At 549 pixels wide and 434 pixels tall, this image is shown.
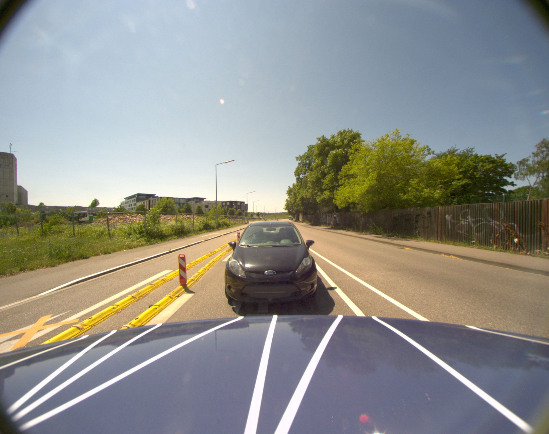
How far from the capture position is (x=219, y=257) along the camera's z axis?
847cm

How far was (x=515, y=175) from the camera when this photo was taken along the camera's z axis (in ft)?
162

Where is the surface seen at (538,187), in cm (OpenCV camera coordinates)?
(6295, -759, 4608)

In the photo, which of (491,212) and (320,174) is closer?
(491,212)

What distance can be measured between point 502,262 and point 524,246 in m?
1.68

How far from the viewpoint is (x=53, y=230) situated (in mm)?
15569

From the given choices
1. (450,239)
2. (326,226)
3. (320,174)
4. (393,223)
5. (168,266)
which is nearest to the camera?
(168,266)

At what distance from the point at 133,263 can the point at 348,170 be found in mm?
18978

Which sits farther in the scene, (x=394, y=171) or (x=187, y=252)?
(x=394, y=171)

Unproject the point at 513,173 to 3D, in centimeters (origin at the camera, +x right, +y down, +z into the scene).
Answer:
(6132, -1186, 4977)

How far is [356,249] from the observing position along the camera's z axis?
1026 centimetres

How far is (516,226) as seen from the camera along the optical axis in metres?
7.65

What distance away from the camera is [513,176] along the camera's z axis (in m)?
49.8

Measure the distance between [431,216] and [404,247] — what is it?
10.4ft

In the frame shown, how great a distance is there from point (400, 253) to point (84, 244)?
14347 millimetres

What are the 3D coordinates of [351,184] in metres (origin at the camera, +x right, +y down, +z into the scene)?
(7.49, -3.37, 18.92)

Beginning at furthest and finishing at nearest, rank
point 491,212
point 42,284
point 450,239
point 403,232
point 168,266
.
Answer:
point 403,232
point 450,239
point 491,212
point 168,266
point 42,284

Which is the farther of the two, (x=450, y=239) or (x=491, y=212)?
(x=450, y=239)

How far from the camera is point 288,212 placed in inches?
2738

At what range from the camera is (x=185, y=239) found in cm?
1487

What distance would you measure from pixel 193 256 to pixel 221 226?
19.3 m

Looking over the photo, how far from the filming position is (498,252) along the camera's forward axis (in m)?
8.11

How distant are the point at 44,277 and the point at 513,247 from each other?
16.5 metres
